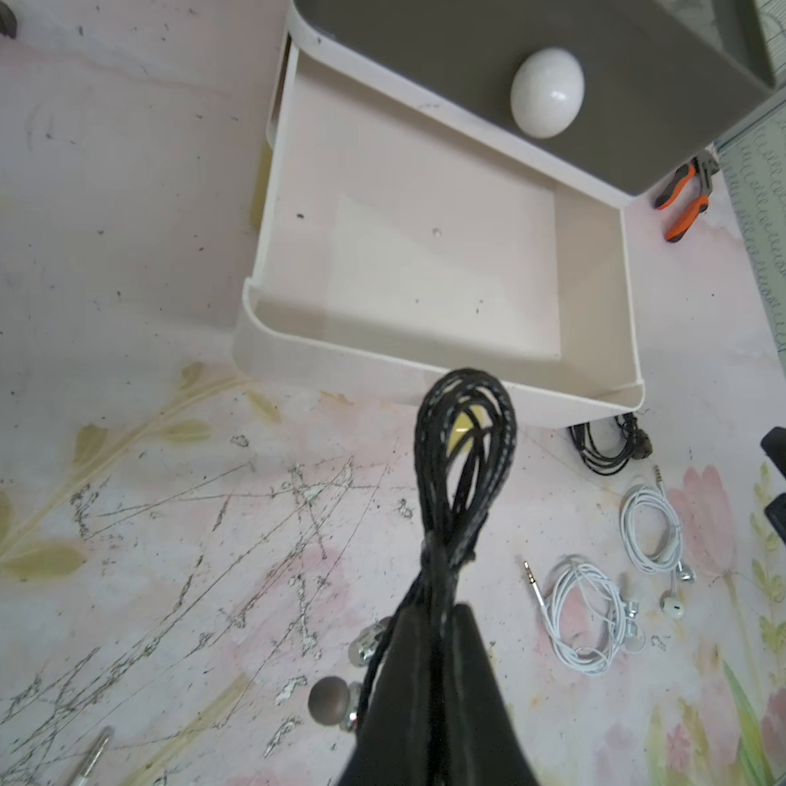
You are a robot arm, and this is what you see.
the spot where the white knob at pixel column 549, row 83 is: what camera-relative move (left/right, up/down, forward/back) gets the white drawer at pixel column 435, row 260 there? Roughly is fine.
Right by 43 mm / up by 41 mm / back by 88 mm.
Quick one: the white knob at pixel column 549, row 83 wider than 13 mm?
Yes.
